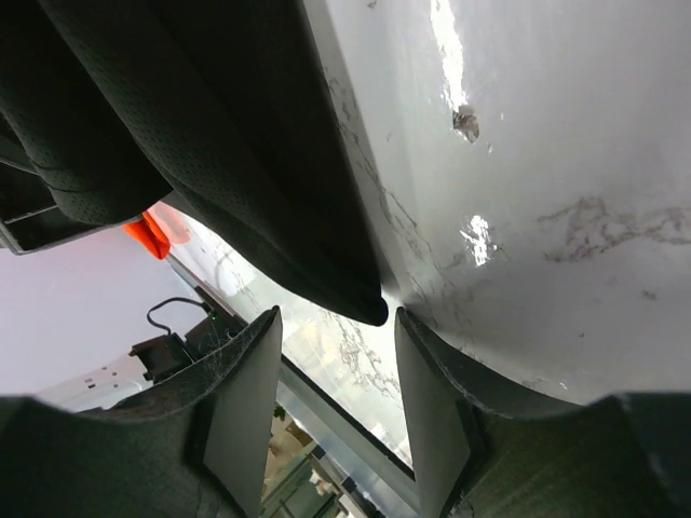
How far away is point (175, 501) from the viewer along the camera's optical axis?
6.1cm

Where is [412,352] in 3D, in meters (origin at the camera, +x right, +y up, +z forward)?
(0.018, -0.025, 0.112)

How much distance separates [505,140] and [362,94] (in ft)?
0.114

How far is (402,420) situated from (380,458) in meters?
0.178

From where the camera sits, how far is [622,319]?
0.077m

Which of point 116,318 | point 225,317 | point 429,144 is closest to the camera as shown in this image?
point 429,144

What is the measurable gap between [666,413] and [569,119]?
4.4 cm

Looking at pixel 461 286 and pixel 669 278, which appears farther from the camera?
pixel 461 286

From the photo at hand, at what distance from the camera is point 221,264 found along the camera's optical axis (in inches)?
15.26

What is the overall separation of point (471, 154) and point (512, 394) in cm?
4.5

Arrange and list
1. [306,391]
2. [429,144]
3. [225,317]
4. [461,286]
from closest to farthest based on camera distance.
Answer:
1. [429,144]
2. [461,286]
3. [306,391]
4. [225,317]

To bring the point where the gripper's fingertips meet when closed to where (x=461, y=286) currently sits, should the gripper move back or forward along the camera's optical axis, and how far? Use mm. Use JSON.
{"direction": "back", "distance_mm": 38}

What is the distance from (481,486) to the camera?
0.062 meters

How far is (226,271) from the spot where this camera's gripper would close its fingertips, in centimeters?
26.8

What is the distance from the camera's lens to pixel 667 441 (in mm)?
32

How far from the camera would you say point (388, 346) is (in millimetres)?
186

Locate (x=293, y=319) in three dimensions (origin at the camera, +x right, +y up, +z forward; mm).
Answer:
(-36, -43, 305)

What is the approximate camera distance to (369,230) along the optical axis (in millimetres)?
129

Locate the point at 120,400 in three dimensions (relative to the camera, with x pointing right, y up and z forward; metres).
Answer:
(-0.269, -0.170, 0.504)

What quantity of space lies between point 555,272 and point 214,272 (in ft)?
1.377

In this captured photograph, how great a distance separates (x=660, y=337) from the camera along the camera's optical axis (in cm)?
7.4

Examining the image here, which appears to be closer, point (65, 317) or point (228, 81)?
point (228, 81)

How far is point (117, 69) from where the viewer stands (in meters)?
0.079

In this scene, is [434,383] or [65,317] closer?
[434,383]

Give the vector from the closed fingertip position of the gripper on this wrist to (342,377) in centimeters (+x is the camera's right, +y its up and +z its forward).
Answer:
(0.1, -6.4, 15.4)

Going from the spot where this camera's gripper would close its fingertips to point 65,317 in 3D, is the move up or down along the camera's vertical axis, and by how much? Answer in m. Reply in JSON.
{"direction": "down", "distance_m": 0.089}

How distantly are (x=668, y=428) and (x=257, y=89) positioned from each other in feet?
0.320
